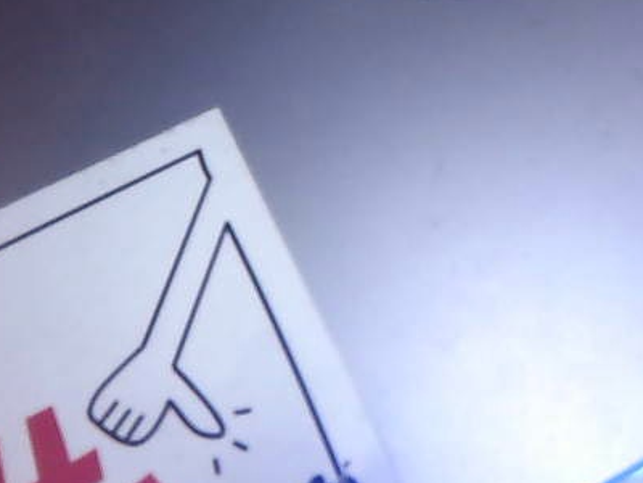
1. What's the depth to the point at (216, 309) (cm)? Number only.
12.9
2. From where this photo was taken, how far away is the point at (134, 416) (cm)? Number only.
12.5
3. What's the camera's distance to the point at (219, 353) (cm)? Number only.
12.6
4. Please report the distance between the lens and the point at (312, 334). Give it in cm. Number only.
12.4
